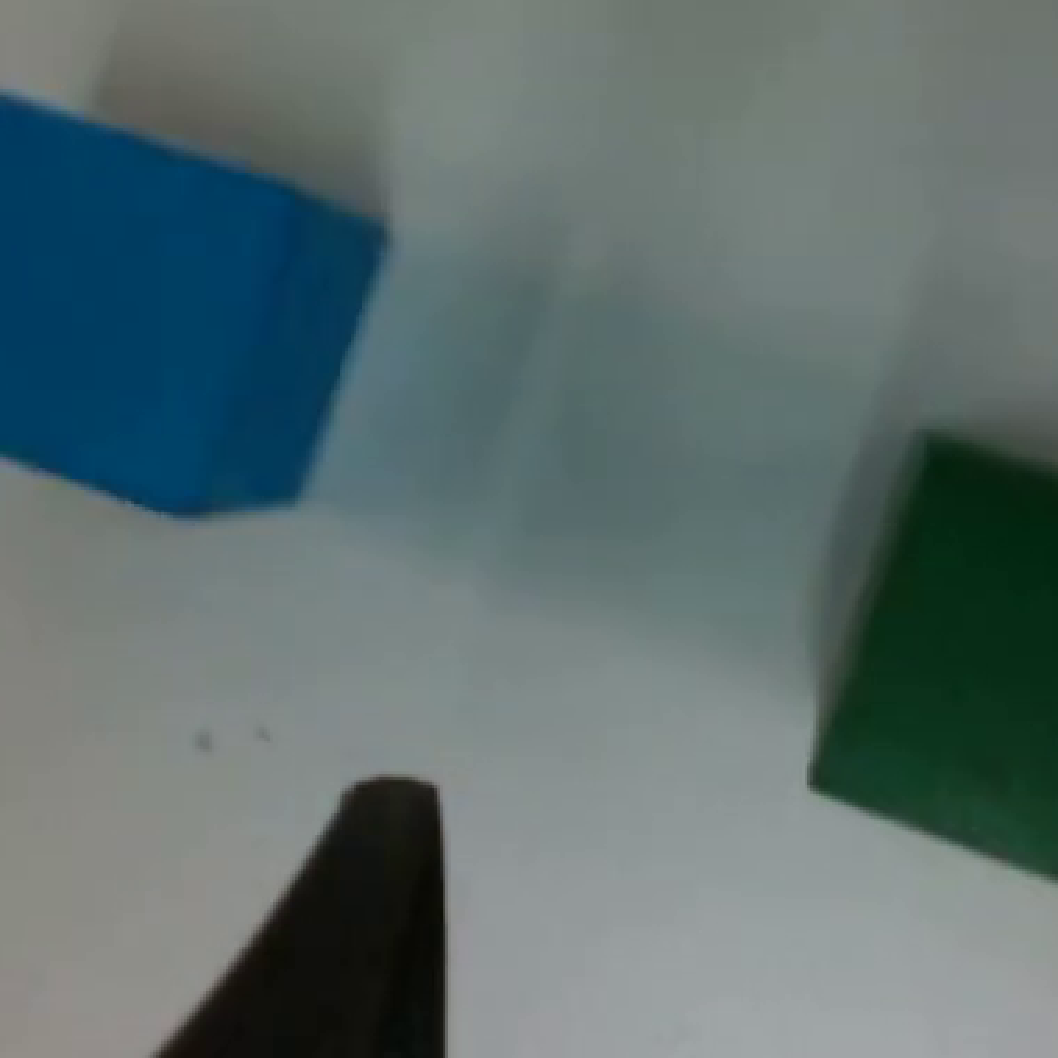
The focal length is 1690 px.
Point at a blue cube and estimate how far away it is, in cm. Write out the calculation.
Position in the image: (137, 313)
Opposite edges: (82, 481), (191, 154)
Apparent size = √((191 − 82)² + (481 − 154)²) = 345 px
Actual size ≈ 4.7 cm
Distance from the camera = focal length × actual size ÷ apparent size = 1690 × 4.7 ÷ 345 = 23.0 cm
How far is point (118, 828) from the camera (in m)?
0.280
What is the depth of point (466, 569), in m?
0.270
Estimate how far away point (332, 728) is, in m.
0.273
